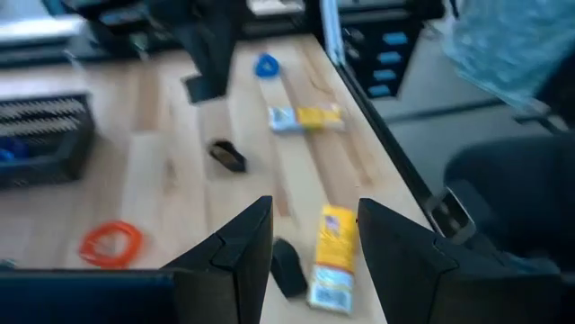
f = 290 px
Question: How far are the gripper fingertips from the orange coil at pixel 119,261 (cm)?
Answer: Estimated at 24.5 centimeters.

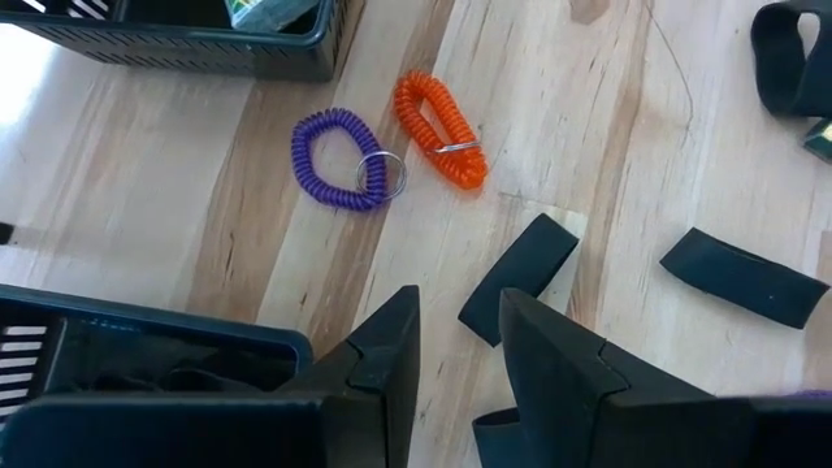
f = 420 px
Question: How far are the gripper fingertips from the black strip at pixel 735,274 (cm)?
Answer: Estimated at 12.3 centimeters.

